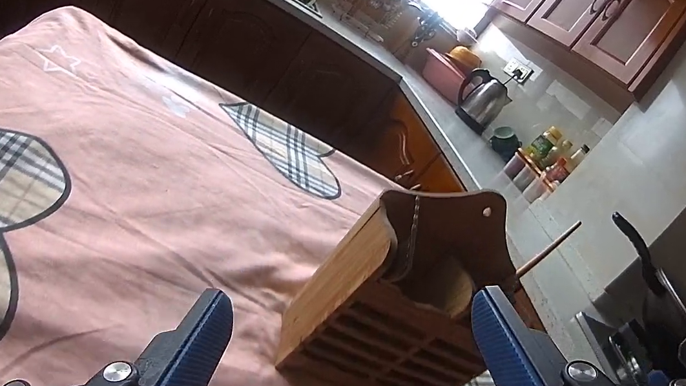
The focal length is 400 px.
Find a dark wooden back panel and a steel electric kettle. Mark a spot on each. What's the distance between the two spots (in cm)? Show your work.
Dark wooden back panel: at (449, 229), depth ≈ 28.6 cm
Steel electric kettle: at (484, 97), depth ≈ 151.7 cm
Difference in the image plane ≈ 61.9 cm
Depth difference = 151.7 − 28.6 = 123.1 cm
Distance = √(difference in the image plane² + depth difference²) = √(61.9² + 123.1²) = 137.8 cm
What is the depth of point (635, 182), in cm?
83.3
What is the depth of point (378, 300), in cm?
23.6
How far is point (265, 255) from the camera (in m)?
0.354
